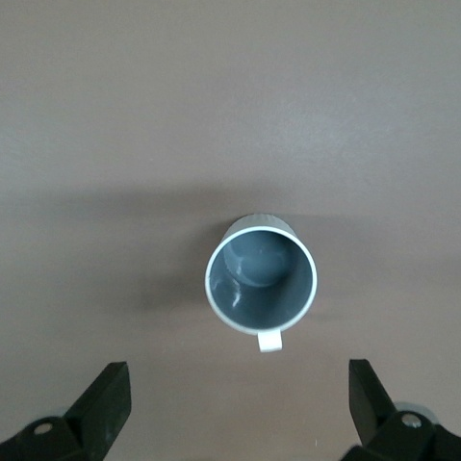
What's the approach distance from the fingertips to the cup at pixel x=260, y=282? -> That'd be 0.21 metres.
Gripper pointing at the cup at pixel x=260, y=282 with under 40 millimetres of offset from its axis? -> yes
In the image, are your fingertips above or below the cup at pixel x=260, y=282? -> In the image, the fingertips are below the cup at pixel x=260, y=282.
